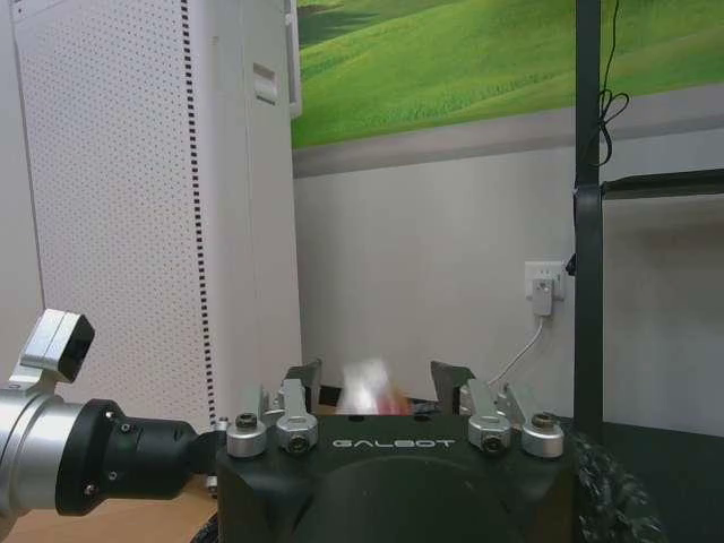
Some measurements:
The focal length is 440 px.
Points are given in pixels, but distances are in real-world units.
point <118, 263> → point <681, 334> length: 117.8 centimetres
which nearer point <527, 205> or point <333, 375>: point <527, 205>
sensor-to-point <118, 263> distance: 90.9 centimetres
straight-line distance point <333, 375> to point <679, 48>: 113.1 centimetres
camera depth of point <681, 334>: 91.3 centimetres
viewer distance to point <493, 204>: 106.2 centimetres
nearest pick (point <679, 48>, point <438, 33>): point <679, 48>
